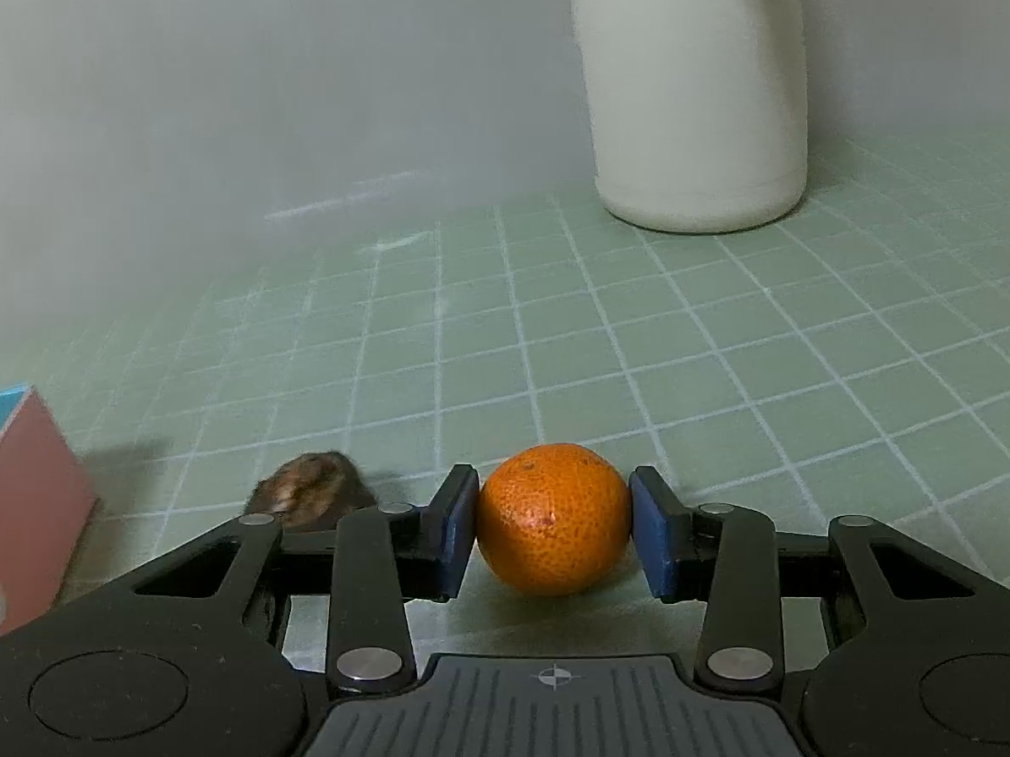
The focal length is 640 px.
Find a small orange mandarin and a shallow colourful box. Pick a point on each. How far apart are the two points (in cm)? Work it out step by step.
Small orange mandarin: pixel (553, 513), depth ~ 13.0 cm
Shallow colourful box: pixel (27, 498), depth ~ 16.2 cm
Difference in the image plane ~ 18.9 cm
Depth difference = 16.2 - 13.0 = 3.2 cm
Straight-line distance = sqrt(difference in the image plane**2 + depth difference**2) = sqrt(18.9**2 + 3.2**2) = 19.2 cm
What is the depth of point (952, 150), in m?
0.393
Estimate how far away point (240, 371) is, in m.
0.278
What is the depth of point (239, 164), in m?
0.398
